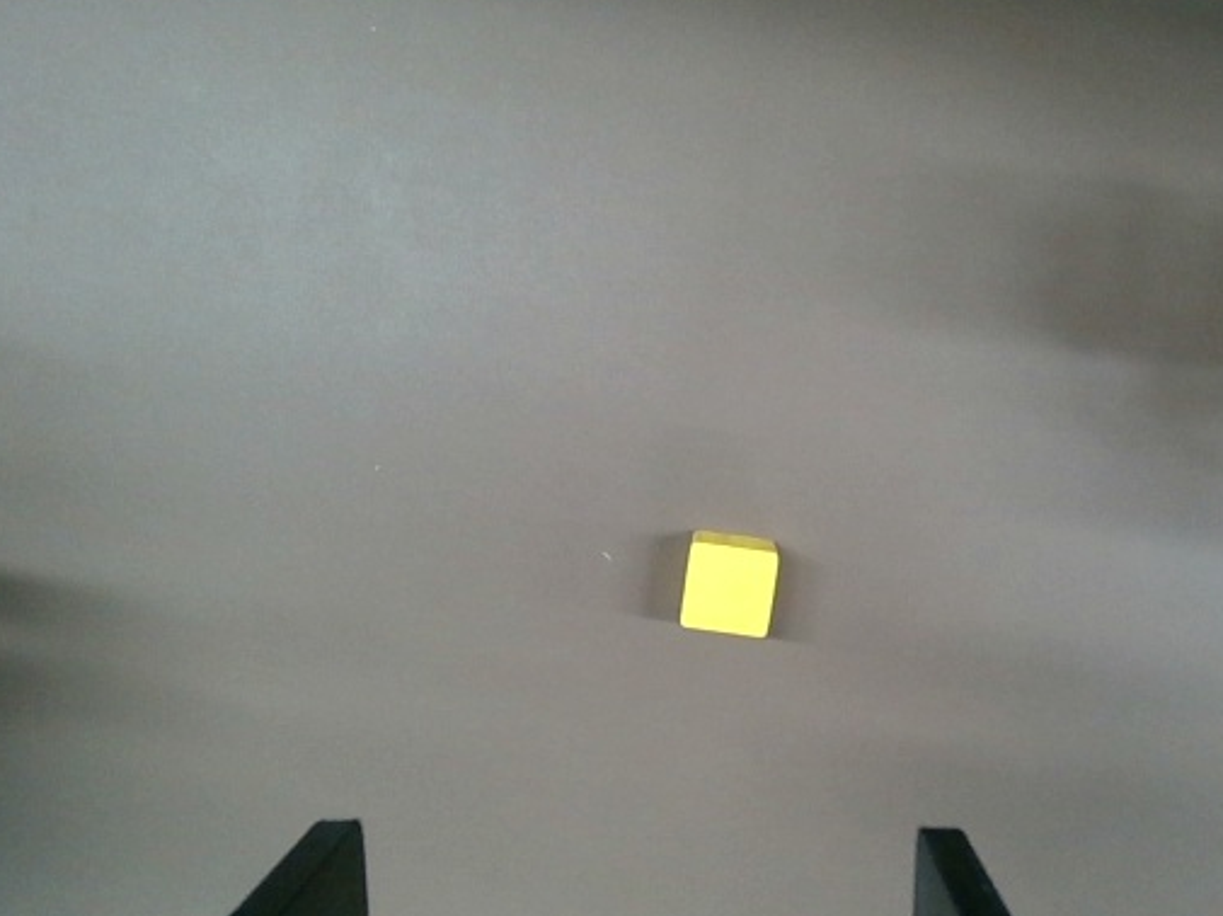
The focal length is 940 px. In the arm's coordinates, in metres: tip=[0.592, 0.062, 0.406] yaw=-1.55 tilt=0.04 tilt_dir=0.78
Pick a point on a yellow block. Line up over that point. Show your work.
Yellow block: at (735, 568)
Where the gripper would land: (702, 560)
Offset right in the image ≈ 0.018 m
Offset up in the image ≈ -0.004 m
Image right, in the arm's axes = (cos(yaw), sin(yaw)) = (cos(-1.55), sin(-1.55)) = (0.021, -1.000)
Image up, in the arm's axes = (-sin(yaw), cos(yaw)) = (1.000, 0.021)
Move = offset right × image right + offset up × image up = 0.018 × (0.021, -1.000) + (-0.004) × (1.000, 0.021) = (-0.004, -0.018) m
Goal = tip + move = (0.592, 0.062) + (-0.004, -0.018) = (0.588, 0.044) m
Length of the move = √((-0.004)² + (-0.018)²) = 0.018 m
Lined up before the move (within 0.02 m)? 0.018 < 0.02, so yes
